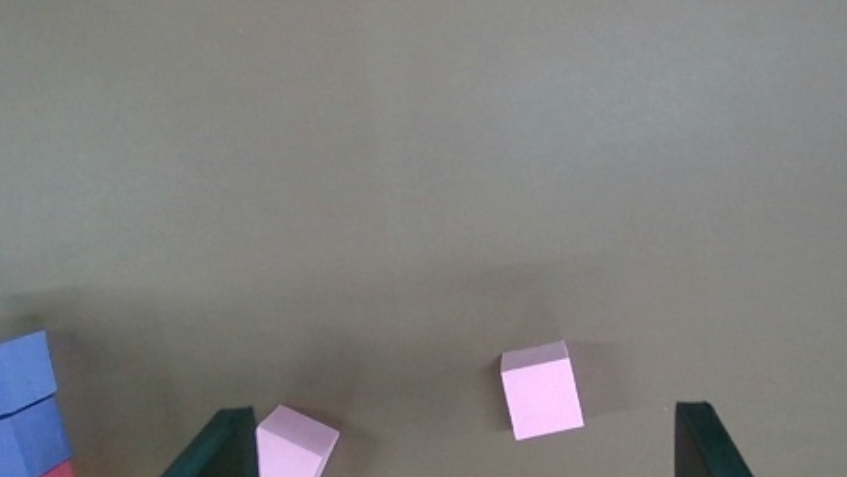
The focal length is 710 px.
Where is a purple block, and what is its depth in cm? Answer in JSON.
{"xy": [536, 375], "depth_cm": 60.6}
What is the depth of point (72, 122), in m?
0.68
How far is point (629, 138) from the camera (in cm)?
66.8
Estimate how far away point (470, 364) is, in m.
0.67
